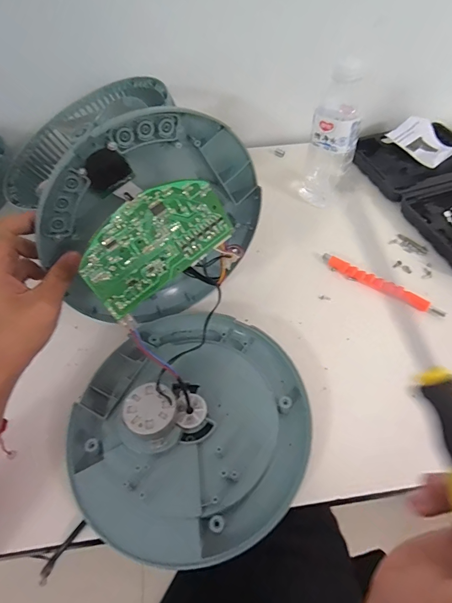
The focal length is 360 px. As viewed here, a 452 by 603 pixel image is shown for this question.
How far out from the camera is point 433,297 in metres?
0.48

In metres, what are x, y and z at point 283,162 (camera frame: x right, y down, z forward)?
(0.107, -0.260, 0.654)

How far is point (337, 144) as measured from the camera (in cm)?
48.4

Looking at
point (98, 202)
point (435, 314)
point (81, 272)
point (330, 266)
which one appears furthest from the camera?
point (330, 266)

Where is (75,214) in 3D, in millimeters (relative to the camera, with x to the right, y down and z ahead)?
(-140, -82, 333)

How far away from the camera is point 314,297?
0.49 metres

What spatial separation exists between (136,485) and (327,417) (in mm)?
202

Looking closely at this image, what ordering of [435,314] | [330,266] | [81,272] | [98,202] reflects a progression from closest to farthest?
[81,272]
[98,202]
[435,314]
[330,266]

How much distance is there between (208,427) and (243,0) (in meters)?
0.65

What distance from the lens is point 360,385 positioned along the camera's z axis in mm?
415

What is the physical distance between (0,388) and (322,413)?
12.29 inches

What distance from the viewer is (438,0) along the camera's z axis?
0.64 meters

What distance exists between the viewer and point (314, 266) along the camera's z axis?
1.678ft

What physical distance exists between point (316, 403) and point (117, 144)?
1.090 ft

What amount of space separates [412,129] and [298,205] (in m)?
0.27

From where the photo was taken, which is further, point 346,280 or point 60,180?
point 346,280

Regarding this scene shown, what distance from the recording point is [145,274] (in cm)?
33.2

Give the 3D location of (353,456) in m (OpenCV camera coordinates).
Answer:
(0.128, 0.155, 0.373)

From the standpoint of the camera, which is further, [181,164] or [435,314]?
[435,314]

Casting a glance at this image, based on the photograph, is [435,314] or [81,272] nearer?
[81,272]

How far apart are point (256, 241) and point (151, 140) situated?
255 mm

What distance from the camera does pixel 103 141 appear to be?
1.002 ft

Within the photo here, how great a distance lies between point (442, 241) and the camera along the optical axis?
0.52 meters
